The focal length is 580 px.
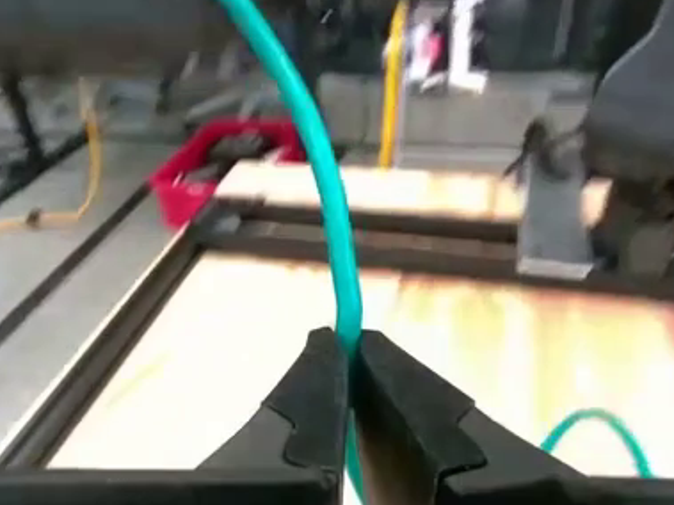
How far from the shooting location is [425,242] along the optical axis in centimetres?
51.3

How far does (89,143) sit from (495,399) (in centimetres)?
295.0

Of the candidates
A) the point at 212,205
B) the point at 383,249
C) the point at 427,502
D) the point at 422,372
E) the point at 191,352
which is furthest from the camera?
the point at 212,205

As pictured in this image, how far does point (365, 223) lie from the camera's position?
0.536 m

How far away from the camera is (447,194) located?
600 mm

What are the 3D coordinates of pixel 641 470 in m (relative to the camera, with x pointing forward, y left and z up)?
(0.336, -0.170, -0.123)

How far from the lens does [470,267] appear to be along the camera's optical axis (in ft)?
1.581

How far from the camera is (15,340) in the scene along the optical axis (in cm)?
167.2

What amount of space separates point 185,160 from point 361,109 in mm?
982

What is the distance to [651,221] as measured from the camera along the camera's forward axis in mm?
422

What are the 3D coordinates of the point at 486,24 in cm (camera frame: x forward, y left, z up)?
(314.1, -77.8, 120.6)

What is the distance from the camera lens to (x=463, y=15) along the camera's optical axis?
294.3 cm

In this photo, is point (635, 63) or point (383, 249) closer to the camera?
point (635, 63)

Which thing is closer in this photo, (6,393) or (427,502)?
(427,502)

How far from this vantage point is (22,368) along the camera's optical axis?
156.8cm

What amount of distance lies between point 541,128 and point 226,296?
36.4 cm

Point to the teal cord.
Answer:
(347, 301)

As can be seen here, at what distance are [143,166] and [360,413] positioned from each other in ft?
9.009
